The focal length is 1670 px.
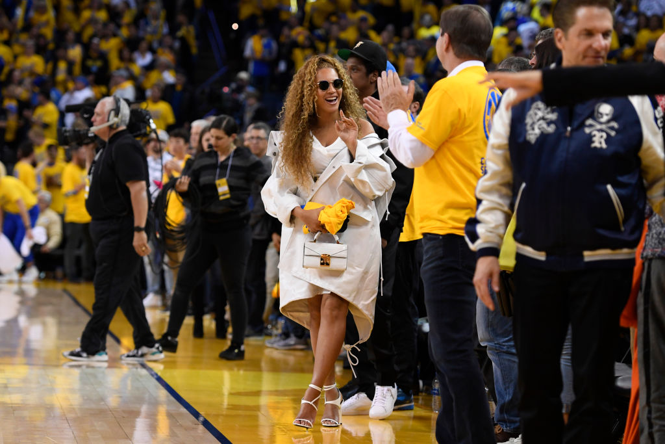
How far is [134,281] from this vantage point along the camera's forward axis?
1314cm

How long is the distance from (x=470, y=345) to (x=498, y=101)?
1022mm

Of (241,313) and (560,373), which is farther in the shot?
(241,313)

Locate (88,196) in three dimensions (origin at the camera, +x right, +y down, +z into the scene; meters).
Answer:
(-1.82, -0.19, 12.48)

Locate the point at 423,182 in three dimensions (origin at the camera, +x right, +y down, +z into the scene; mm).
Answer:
(379, -164, 6930)

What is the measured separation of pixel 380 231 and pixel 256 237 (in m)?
6.31

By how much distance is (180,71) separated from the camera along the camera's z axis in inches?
1388

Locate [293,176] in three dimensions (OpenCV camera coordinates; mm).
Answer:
(-211, -244, 8961)

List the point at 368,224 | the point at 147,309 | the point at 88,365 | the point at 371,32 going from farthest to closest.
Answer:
the point at 371,32, the point at 147,309, the point at 88,365, the point at 368,224

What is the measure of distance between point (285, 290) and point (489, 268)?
3.57 metres

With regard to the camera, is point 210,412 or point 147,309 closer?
point 210,412

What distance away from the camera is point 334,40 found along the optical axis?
3244 cm

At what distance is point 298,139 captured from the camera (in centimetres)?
897

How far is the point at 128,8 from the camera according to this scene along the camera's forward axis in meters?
37.3

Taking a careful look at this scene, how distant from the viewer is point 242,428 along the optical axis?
29.2 ft

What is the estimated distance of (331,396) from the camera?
9125mm

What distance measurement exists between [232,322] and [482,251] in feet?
27.1

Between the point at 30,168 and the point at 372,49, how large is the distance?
54.6 ft

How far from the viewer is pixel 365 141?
29.5 feet

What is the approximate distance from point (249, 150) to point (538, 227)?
30.1 feet

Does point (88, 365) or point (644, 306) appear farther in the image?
point (88, 365)

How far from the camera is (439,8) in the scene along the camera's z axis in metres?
34.2

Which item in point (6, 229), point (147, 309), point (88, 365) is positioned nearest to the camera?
point (88, 365)
